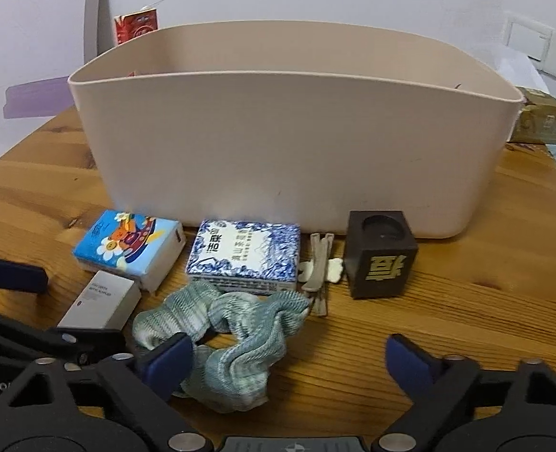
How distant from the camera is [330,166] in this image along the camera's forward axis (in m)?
0.20

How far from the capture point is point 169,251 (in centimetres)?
22.3

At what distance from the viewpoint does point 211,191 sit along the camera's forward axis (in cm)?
21.9

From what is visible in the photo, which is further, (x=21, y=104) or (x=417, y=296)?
(x=21, y=104)

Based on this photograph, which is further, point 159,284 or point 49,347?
point 159,284

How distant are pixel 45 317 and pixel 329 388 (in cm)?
18.6

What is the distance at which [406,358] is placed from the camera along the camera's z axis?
11.1 cm

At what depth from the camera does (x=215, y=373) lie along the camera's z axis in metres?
0.14

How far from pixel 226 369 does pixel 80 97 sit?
17.6 centimetres

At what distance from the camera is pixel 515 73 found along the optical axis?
41.2 cm

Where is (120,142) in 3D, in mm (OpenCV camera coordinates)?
(-97, -53, 201)

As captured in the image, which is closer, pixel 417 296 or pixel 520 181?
pixel 417 296

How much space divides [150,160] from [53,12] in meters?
0.74

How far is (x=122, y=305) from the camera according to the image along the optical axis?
0.628 ft

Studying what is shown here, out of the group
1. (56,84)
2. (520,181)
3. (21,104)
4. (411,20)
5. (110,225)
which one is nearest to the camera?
(110,225)

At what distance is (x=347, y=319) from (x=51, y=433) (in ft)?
0.57

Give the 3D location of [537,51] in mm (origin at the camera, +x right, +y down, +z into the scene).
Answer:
(447, -321, 449)

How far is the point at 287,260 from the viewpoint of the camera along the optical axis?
20.6 centimetres

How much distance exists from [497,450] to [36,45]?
0.99m

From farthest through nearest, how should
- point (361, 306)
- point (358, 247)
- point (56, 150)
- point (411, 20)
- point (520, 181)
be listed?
point (411, 20) > point (56, 150) > point (520, 181) > point (361, 306) > point (358, 247)

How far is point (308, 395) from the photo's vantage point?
164 millimetres

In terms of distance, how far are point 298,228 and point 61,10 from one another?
0.79m

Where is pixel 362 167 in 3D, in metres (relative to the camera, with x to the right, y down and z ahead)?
(0.048, -0.034, 0.198)
